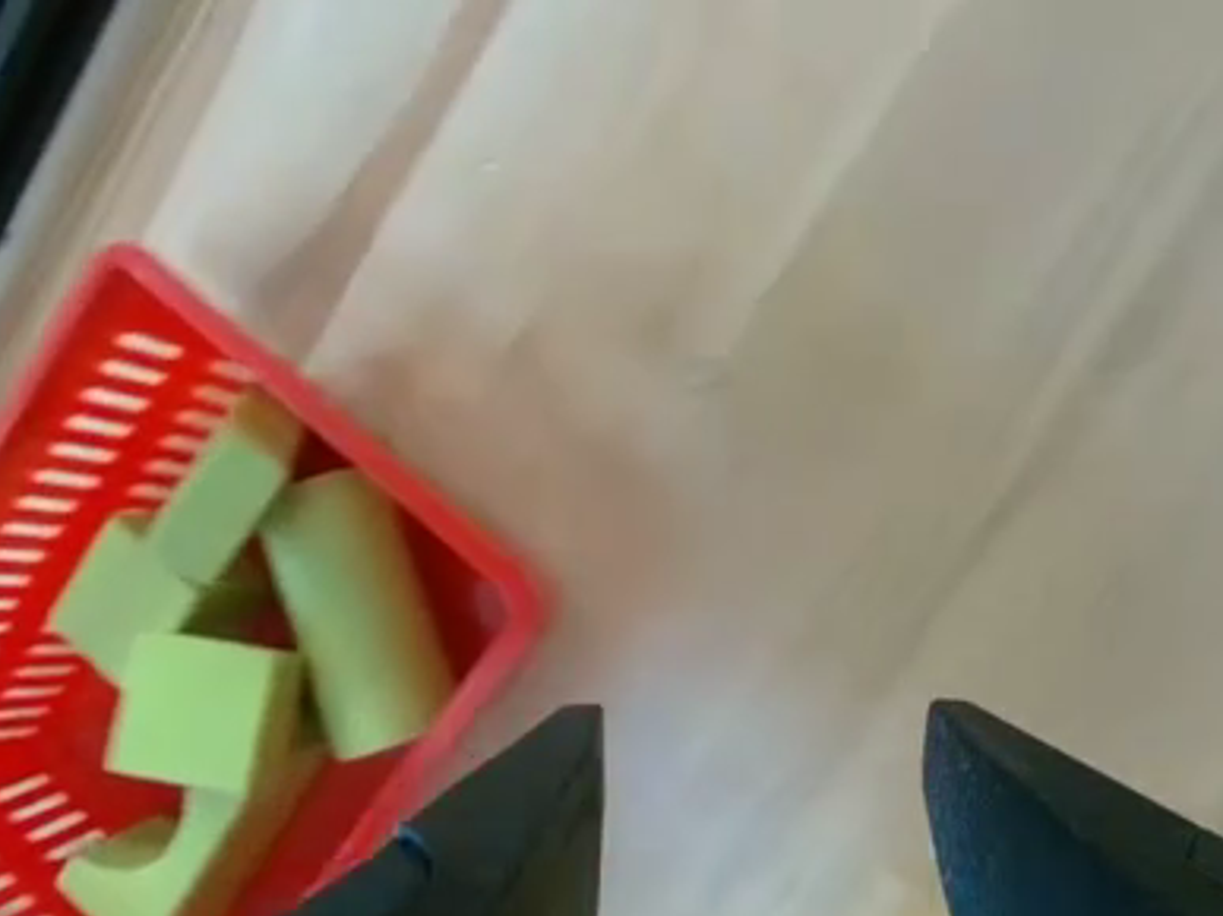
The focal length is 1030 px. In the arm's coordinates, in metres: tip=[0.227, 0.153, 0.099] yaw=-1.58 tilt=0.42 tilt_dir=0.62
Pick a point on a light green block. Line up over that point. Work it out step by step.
Light green block: pixel (349, 589)
Spot straight below the gripper: (866, 659)
Offset right in the image ≈ -0.109 m
Offset up in the image ≈ 0.015 m
Image right, in the arm's axes = (cos(yaw), sin(yaw)) = (cos(-1.58), sin(-1.58)) = (-0.009, -1.000)
Image up, in the arm's axes = (-sin(yaw), cos(yaw)) = (1.000, -0.009)
Move = offset right · image right + offset up · image up = -0.109 · (-0.009, -1.000) + 0.015 · (1.000, -0.009) = (0.016, 0.109) m
New position = tip + move = (0.227, 0.153) + (0.016, 0.109) = (0.243, 0.262) m
Length of the move = √(0.016² + 0.109²) = 0.110 m
Lined up before moving (within 0.02 m)? 0.110 ≥ 0.02, so no
